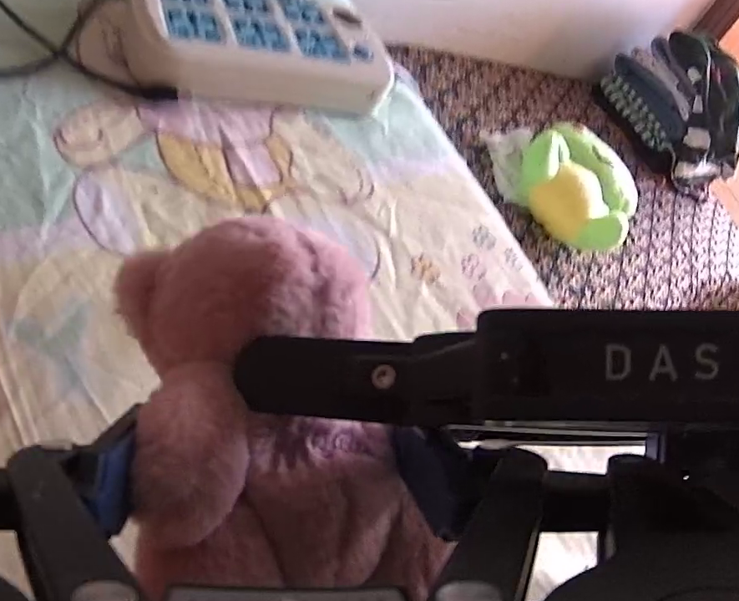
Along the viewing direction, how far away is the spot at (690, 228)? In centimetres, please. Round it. 92 cm
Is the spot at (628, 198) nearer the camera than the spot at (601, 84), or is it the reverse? the spot at (628, 198)
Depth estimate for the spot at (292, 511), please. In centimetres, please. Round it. 13 cm
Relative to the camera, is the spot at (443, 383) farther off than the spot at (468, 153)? no
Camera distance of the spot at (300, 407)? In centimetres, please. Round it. 13 cm
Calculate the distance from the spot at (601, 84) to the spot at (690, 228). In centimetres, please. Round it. 29 cm
